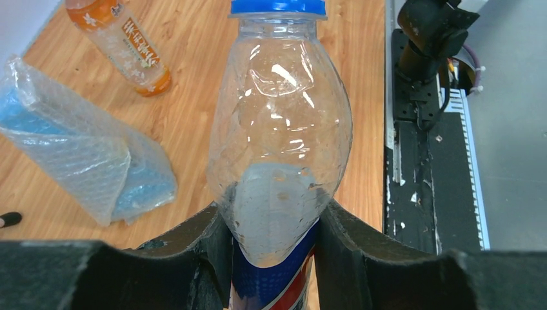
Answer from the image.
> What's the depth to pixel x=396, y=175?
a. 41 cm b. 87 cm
a
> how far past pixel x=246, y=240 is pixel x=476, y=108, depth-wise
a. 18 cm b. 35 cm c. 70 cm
b
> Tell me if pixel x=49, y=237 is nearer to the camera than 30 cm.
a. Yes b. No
b
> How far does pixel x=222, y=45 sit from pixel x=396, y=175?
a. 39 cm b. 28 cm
a
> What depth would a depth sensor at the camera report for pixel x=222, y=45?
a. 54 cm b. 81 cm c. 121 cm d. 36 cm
a
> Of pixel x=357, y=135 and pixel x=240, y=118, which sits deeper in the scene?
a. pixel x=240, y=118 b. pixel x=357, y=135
b
